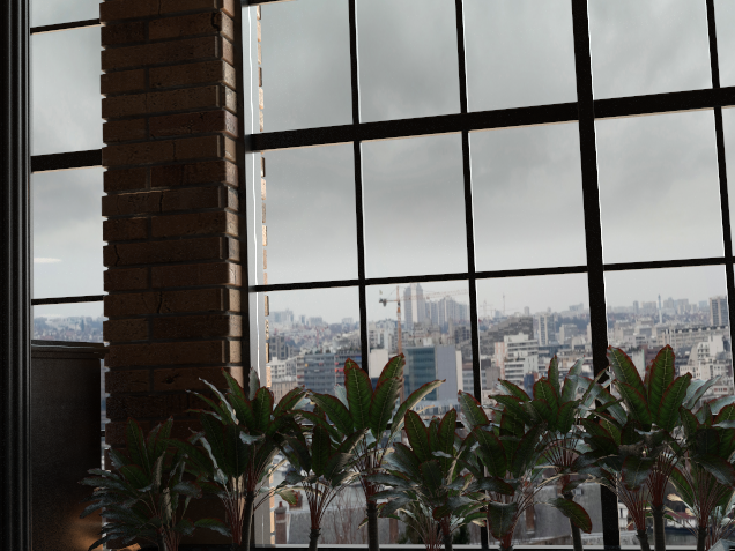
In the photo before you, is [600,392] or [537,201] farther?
[537,201]

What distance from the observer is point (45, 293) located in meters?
3.92

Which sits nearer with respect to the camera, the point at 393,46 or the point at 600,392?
the point at 600,392

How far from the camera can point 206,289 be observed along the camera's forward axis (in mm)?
3540

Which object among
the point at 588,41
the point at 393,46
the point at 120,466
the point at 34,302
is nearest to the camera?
the point at 120,466

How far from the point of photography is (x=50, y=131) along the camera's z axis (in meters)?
3.97

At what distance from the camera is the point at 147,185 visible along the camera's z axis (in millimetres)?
3641

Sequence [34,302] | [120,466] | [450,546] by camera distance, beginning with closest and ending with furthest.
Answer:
[450,546] → [120,466] → [34,302]

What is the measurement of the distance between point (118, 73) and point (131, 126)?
20 cm

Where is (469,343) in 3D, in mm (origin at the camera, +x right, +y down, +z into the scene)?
(350, 233, 3508)

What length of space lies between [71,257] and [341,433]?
4.40 ft

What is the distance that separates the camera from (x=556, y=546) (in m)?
3.15

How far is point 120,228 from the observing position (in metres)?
3.64

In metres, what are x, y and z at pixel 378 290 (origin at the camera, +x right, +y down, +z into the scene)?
(0.04, 0.05, 3.60)

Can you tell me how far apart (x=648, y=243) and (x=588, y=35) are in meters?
0.72

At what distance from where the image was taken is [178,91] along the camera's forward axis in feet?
11.9

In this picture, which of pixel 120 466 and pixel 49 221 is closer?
pixel 120 466

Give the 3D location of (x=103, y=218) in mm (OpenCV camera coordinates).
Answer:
(-1004, -215, 3887)

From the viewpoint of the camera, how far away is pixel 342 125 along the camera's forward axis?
145 inches

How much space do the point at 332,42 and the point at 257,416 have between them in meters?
1.41

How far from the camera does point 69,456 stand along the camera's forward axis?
3324 millimetres

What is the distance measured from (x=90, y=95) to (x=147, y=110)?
421 millimetres

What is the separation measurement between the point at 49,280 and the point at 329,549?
5.02 ft
